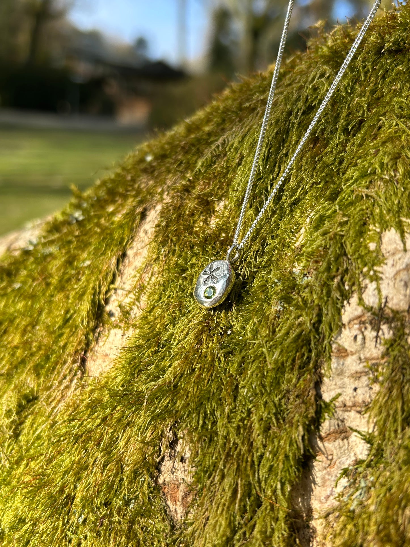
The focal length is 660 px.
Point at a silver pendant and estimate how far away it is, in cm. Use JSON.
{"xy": [216, 280], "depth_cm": 13.1}
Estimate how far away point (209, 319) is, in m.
0.133
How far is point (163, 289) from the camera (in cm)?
14.1
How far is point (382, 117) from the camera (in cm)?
12.9
